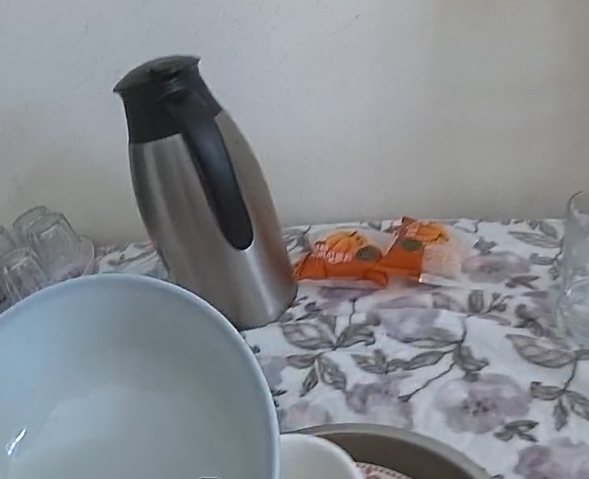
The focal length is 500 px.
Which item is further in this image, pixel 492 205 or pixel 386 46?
pixel 492 205

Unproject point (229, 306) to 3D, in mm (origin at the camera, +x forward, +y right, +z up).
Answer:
(485, -64, -66)

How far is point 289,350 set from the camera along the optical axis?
451 millimetres

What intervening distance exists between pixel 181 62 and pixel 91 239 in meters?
0.480

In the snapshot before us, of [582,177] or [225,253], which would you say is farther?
[582,177]

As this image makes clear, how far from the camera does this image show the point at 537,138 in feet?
1.805

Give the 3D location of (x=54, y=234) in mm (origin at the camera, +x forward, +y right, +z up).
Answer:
(665, -341, 20)

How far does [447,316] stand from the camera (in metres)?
0.428

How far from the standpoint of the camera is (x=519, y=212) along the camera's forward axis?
23.64 inches

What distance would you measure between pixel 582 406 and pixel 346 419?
0.192m

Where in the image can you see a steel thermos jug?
(199, 195)

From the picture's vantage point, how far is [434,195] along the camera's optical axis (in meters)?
0.622

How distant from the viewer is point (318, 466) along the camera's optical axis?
0.677 ft

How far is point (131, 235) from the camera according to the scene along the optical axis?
2.514 ft

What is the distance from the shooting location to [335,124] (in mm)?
608

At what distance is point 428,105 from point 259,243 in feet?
0.888

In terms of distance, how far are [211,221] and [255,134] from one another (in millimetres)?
226

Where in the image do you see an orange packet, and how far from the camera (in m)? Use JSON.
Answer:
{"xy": [380, 253], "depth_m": 0.503}

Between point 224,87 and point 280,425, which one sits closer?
point 280,425
